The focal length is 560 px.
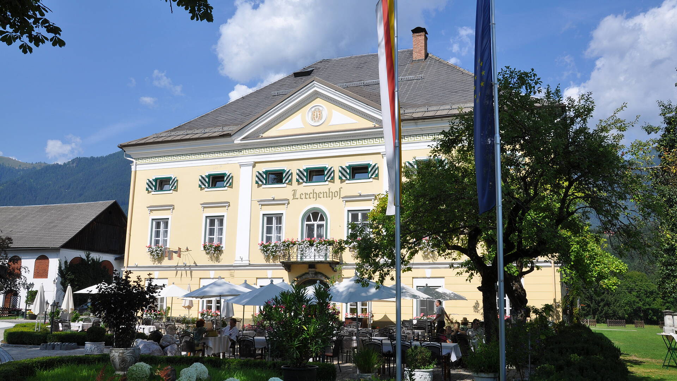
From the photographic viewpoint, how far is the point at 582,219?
14.8 meters

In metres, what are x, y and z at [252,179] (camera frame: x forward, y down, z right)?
(28.73, -0.59, -4.43)

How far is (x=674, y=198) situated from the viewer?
20.4m

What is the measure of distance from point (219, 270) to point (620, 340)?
70.0ft

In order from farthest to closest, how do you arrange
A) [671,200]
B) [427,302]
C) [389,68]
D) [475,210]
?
[427,302] → [671,200] → [475,210] → [389,68]

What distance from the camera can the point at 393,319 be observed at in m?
25.6

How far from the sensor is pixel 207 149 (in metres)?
29.8

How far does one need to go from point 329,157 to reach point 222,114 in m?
8.74

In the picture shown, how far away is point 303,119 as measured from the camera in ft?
92.5

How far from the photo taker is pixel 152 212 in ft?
99.9

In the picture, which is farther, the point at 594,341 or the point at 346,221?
the point at 346,221

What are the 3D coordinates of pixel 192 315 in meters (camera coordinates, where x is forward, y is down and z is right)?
(28.45, 6.37, -7.44)

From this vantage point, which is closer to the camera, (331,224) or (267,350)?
(267,350)

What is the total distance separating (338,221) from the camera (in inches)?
1051

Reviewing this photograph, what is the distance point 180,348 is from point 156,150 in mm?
17006

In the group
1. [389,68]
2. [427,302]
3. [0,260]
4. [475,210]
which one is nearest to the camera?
[389,68]

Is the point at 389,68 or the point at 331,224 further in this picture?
the point at 331,224

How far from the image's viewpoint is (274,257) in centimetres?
2752

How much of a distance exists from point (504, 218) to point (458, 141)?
2.44 meters

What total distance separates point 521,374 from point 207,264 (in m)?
20.7

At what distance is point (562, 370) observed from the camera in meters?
9.83

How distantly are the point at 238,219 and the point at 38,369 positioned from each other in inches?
684

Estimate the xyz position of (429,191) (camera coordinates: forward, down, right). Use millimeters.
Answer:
(12742, 12, 2079)
